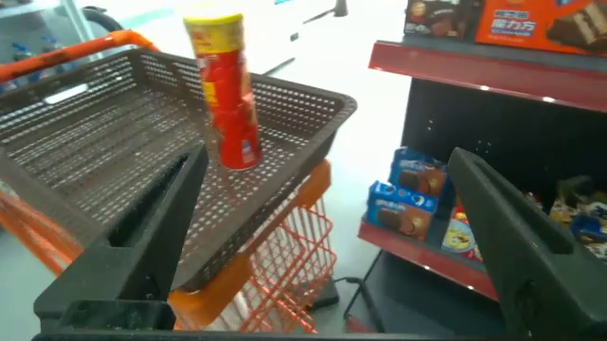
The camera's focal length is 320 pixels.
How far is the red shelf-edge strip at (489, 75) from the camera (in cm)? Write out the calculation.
Actual size: about 3.9 cm
Endpoints: (487, 90), (492, 59)
Size in the image = sqrt((492 - 487)^2 + (90 - 59)^2) = 31 px
Distance = focal length * actual size / size in the image = 320 * 3.9 / 31 = 40.3 cm
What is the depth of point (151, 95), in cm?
59.5
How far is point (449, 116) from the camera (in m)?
0.668
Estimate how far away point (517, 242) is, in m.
0.090
